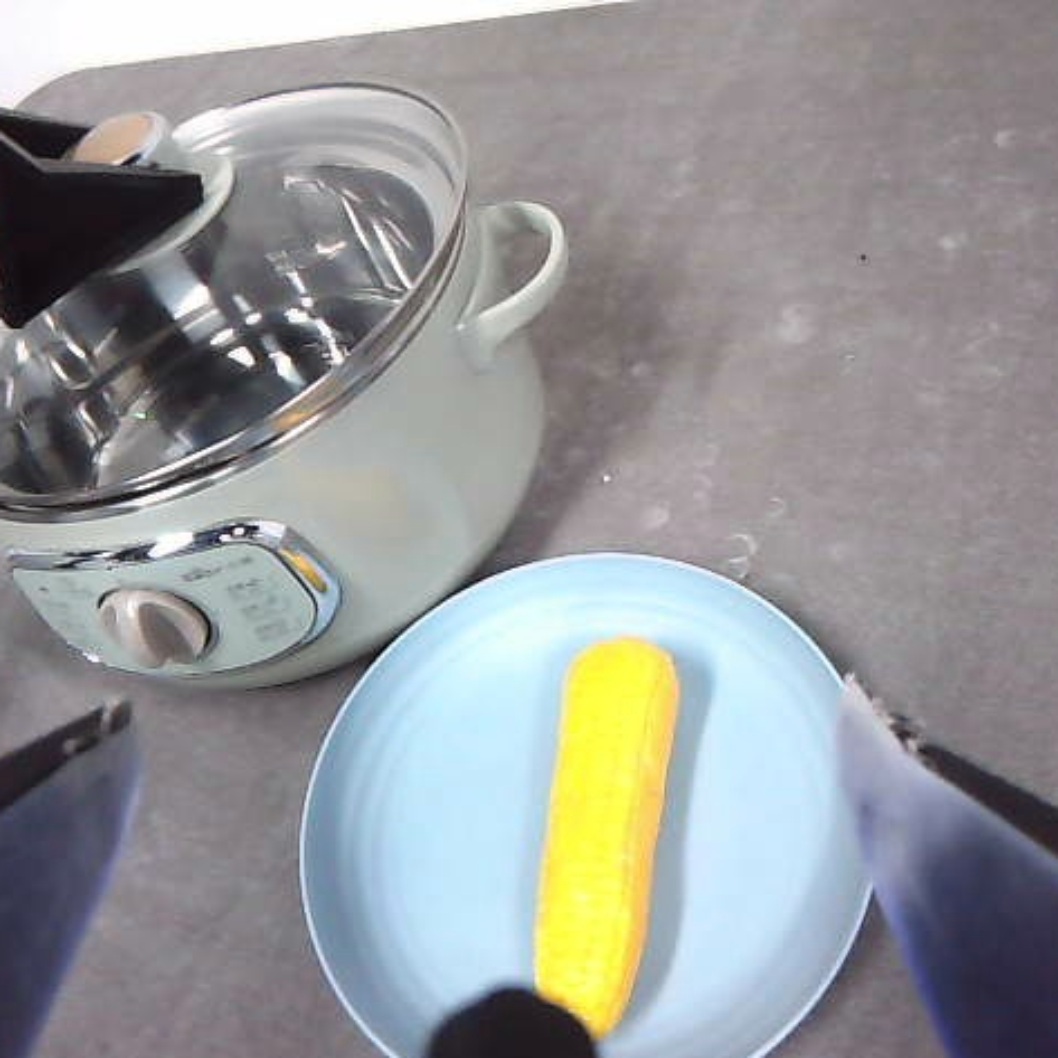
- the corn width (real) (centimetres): 3.4
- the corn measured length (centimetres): 12.3
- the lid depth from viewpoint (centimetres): 50.7
